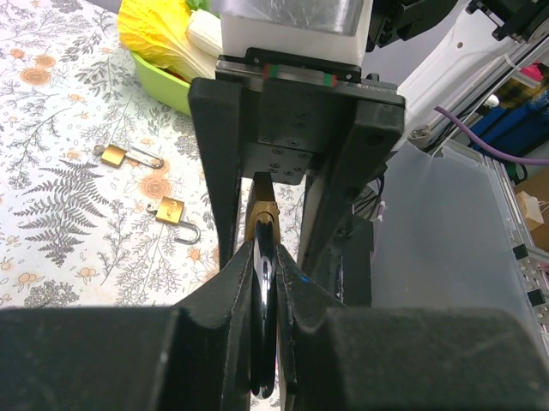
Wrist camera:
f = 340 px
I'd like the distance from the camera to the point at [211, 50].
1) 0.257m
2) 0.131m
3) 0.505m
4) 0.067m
3
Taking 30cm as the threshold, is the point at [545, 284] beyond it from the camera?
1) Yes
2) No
1
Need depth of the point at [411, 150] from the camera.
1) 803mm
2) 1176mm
1
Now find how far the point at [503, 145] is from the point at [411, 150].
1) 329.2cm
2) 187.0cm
2
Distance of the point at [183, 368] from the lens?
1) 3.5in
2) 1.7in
2
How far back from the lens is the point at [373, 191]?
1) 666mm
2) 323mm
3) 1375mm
1
